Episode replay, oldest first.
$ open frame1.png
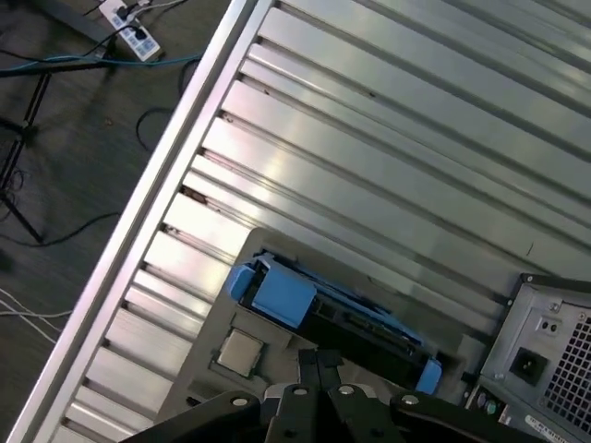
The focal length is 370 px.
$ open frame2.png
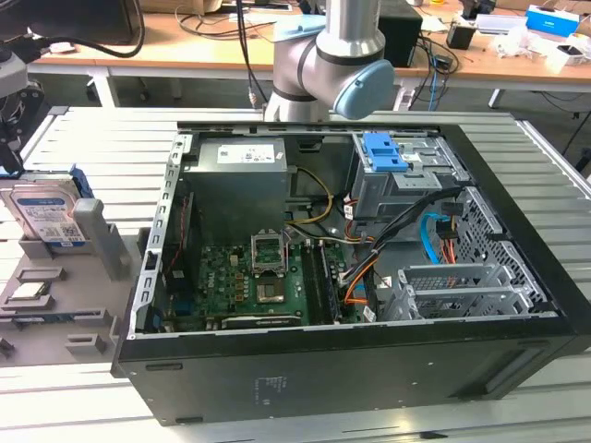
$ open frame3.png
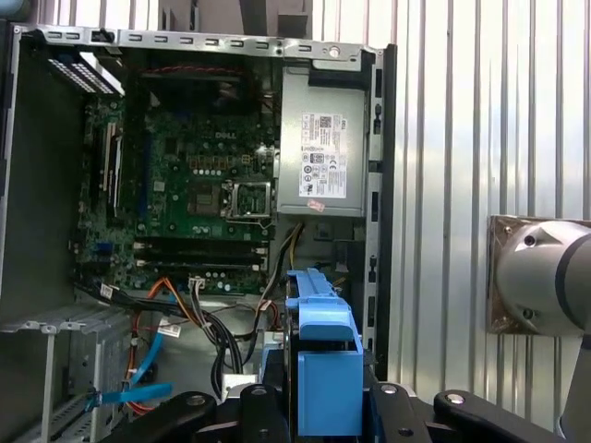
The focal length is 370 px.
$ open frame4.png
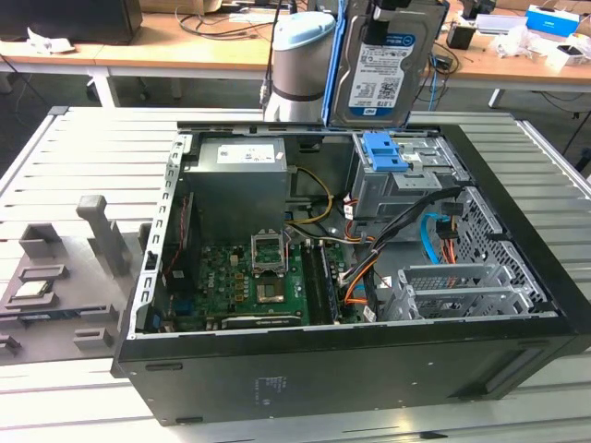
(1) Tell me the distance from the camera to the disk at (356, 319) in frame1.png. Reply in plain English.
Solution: The disk at (356, 319) in frame1.png appears at a camera distance of 18.7 cm.
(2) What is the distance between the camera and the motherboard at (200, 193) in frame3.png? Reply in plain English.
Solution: Seen from the camera, the motherboard at (200, 193) in frame3.png lies at a depth of 46.5 cm.
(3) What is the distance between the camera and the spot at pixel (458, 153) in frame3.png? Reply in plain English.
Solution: In camera coordinates, the spot at pixel (458, 153) in frame3.png has a depth of 50.4 cm.
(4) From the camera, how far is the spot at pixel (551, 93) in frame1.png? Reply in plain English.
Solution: The distance from the camera to the spot at pixel (551, 93) in frame1.png is 35.0 cm.
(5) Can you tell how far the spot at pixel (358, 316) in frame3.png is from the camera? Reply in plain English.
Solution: The spot at pixel (358, 316) in frame3.png sits 34.4 cm from the camera.
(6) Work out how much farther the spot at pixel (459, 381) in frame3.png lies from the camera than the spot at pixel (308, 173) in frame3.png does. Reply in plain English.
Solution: From the viewpoint, the spot at pixel (459, 381) in frame3.png is farther than the spot at pixel (308, 173) in frame3.png by approximately 16.2 cm.
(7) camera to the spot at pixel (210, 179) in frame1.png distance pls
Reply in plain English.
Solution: The depth of the spot at pixel (210, 179) in frame1.png is 34.6 cm.
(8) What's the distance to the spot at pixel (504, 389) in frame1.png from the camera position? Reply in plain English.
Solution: The camera's distance to the spot at pixel (504, 389) in frame1.png comes out to 30.2 cm.
